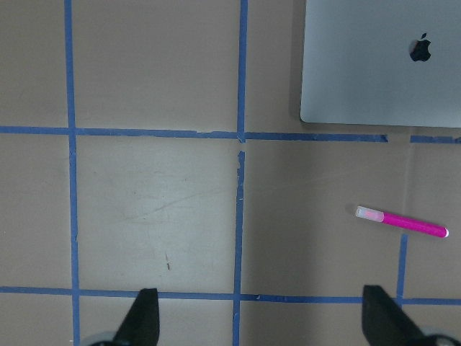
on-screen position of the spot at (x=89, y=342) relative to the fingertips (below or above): below
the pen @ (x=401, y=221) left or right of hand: right
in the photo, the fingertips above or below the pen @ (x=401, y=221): below
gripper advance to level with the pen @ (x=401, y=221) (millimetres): 309
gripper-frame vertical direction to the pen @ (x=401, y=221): down
